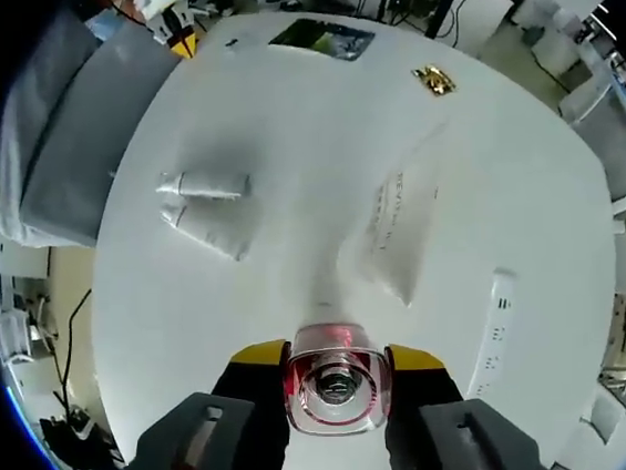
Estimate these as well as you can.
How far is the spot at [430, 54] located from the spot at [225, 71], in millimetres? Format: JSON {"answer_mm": 352}
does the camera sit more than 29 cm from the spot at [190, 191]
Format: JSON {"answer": false}
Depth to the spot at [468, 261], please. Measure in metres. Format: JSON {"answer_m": 0.234}
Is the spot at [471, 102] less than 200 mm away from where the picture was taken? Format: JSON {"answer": false}
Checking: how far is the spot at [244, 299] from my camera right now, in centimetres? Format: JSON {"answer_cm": 23.3}
